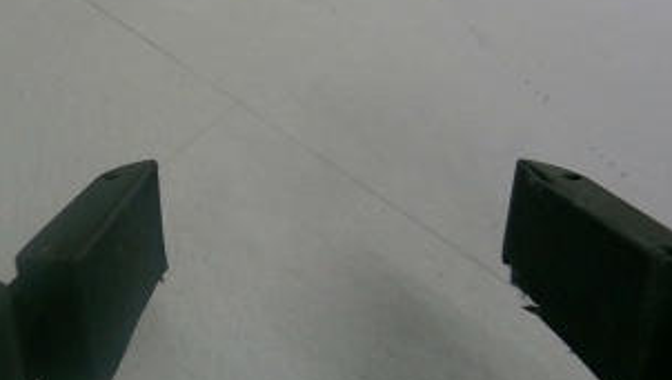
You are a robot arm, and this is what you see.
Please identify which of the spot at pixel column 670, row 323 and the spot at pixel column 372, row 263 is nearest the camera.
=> The spot at pixel column 670, row 323
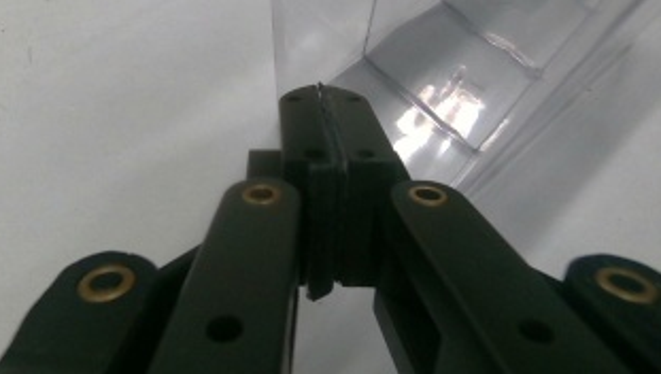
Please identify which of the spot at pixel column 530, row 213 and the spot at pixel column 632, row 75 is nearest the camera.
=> The spot at pixel column 530, row 213
